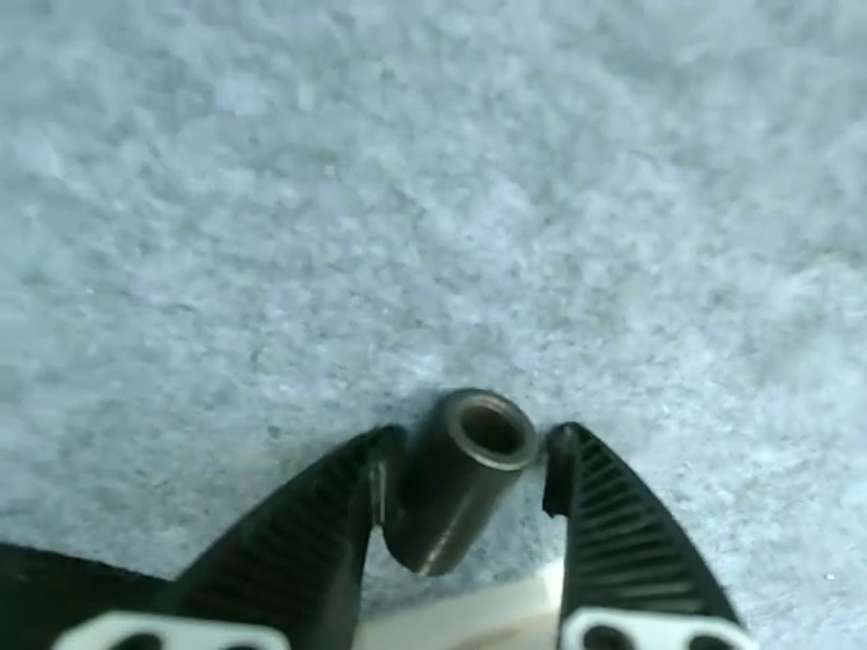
Width across the dark sleeve @ (454, 494), please. Measure in inches.
Close to 0.8 inches.
